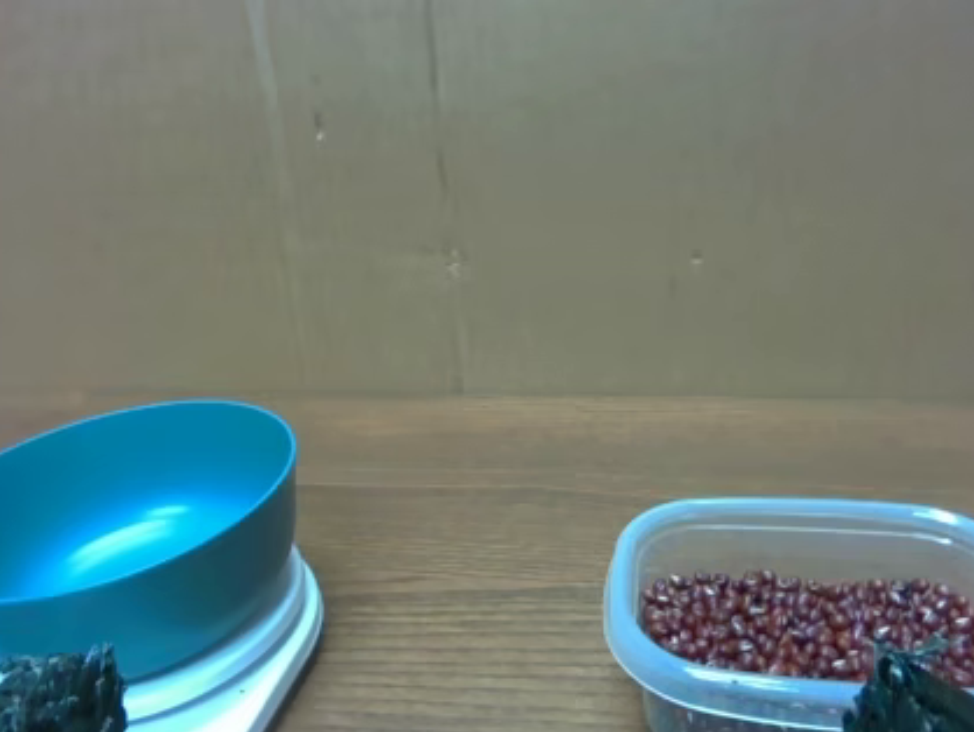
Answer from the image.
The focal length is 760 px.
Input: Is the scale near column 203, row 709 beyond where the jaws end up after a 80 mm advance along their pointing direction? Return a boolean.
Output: True
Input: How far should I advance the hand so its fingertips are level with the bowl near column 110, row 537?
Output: 26.1 cm
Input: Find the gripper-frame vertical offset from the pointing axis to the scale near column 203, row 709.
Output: 17.0 cm down
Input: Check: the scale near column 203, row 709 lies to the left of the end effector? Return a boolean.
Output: True
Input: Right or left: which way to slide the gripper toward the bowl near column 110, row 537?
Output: Left
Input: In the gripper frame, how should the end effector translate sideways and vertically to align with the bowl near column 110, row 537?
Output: 20.4 cm left, 15.2 cm down
